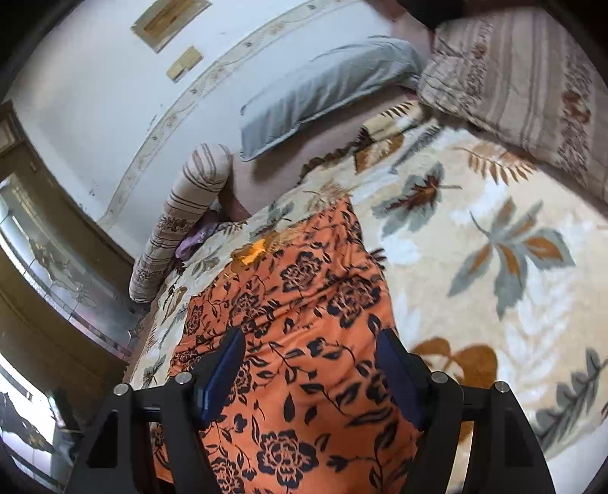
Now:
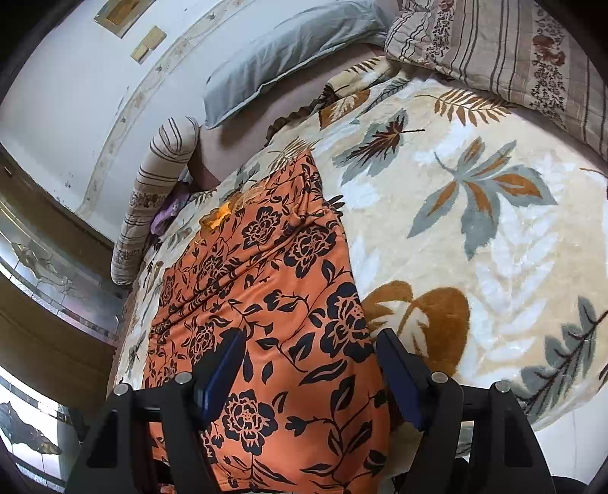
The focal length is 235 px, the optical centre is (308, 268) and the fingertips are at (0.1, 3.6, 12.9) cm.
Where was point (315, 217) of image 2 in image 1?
[359, 269]
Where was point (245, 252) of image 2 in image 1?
[285, 295]
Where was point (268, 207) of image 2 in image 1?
[309, 252]
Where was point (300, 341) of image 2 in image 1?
[347, 388]
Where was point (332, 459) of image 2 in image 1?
[372, 492]
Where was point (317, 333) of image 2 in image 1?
[363, 382]
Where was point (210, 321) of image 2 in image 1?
[247, 360]
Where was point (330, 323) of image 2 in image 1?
[376, 375]
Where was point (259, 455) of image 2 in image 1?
[295, 489]
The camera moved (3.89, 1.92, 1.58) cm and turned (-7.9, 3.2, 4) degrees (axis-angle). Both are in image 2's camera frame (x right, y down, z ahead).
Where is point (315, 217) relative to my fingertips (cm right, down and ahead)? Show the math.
In image 1: (359, 269)
Lens distortion: small
With the camera's turn undone = (359, 269) rotated by (7.9, -3.2, -4) degrees = (345, 233)
Disparity in x = 345 - 315 = 30 px
Pixels from centre = 345 - 308 = 37 px
Depth = (focal length * move right - pixels from centre * move ahead) / disparity = (235 * 3.89 - 37 * 1.58) / 30 = (914.15 - 58.46) / 30 = 855.69 / 30 = 28.5 cm
Right of the camera = (x - centre x) * depth / focal length = (315 - 308) * 28.5 / 235 = 0.8 cm
Down from the camera = (y - centre y) * depth / focal length = (217 - 268) * 28.5 / 235 = -6.2 cm
From the fingertips = (right, down, depth) - fingertips = (0.8, -6.2, 28.5) - (0.1, 3.6, 12.9) = (0.7, -9.8, 15.6) cm
If I closed now, would that point be between the fingertips? no
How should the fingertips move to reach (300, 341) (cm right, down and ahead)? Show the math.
In image 1: (347, 388)
Lens distortion: too large to triangulate
Estimated depth ~ 19.8 cm
Right of the camera ~ -0.6 cm
Down from the camera ~ 6.4 cm
From the fingertips = (right, down, depth) - fingertips = (-0.6, 6.4, 19.8) - (0.1, 3.6, 12.9) = (-0.7, 2.8, 6.9) cm
If I closed now, would that point be between the fingertips? no
